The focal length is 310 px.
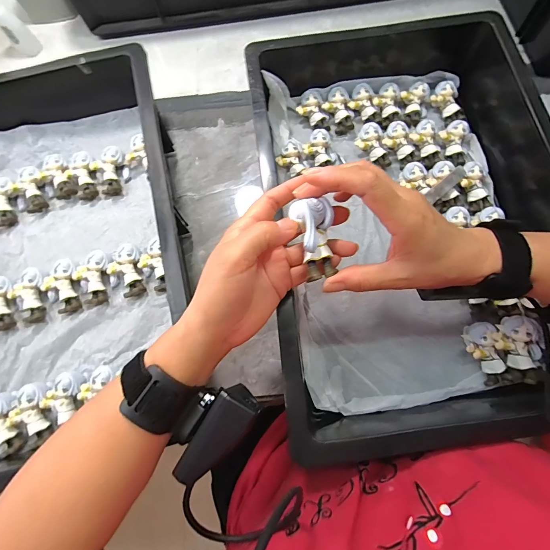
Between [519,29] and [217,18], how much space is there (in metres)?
0.447

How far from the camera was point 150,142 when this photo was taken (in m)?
0.329

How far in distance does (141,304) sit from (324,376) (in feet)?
0.734

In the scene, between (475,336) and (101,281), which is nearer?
(475,336)

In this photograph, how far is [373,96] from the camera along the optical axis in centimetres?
40.0

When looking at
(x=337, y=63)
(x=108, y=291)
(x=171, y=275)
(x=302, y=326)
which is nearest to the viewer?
(x=171, y=275)

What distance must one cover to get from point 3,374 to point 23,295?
0.090m

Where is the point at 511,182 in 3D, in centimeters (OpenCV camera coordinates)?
(28.1, -11.1, 35.4)

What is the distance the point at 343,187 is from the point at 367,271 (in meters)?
0.064

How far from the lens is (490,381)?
1.028 ft

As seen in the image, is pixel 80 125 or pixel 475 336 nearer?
pixel 475 336

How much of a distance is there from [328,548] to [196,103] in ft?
1.708

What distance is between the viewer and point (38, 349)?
36.5 cm

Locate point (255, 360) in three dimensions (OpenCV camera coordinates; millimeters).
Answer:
(-21, 95, 359)

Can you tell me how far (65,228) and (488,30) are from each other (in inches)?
21.83

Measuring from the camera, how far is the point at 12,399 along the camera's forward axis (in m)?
0.343

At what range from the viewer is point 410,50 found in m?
0.411

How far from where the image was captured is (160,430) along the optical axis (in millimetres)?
211

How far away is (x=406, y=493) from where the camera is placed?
229mm

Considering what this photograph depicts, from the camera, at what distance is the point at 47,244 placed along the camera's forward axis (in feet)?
1.297

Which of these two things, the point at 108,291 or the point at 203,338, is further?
the point at 108,291

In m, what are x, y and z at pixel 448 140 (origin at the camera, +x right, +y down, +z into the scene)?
(0.220, -0.171, 0.378)

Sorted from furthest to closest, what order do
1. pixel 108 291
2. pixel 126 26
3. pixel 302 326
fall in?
1. pixel 126 26
2. pixel 108 291
3. pixel 302 326
